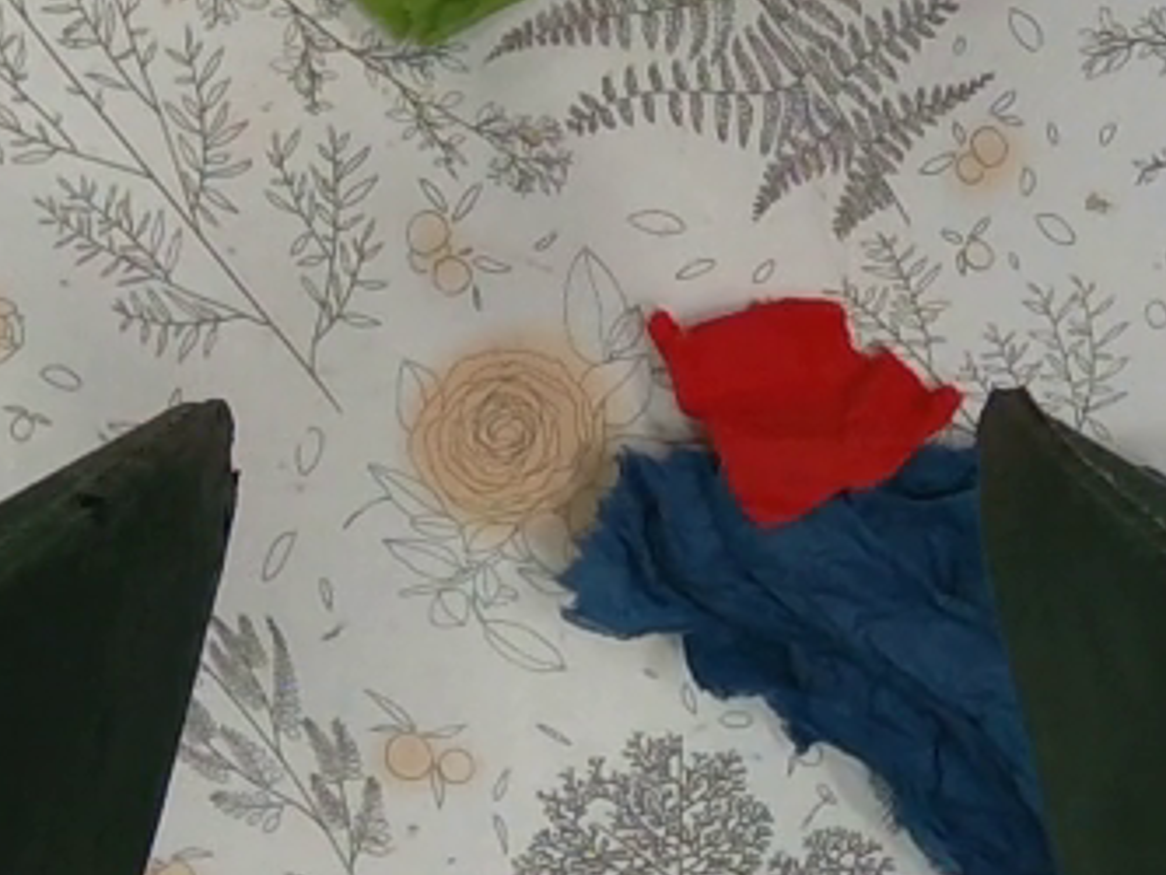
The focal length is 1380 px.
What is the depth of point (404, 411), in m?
0.302
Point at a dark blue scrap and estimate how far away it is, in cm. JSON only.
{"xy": [852, 617], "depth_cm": 29.1}
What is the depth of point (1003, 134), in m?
0.306
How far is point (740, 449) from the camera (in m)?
0.286
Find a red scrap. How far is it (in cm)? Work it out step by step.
Pixel: (814, 418)
Opposite edges: (778, 303), (859, 489)
Size in the image = sqrt((859 - 778)^2 + (489 - 303)^2) = 203 px
Real size ≈ 4.4 cm
Distance from the camera = focal length * real size / size in the image = 1380 * 4.4 / 203 = 29.9 cm
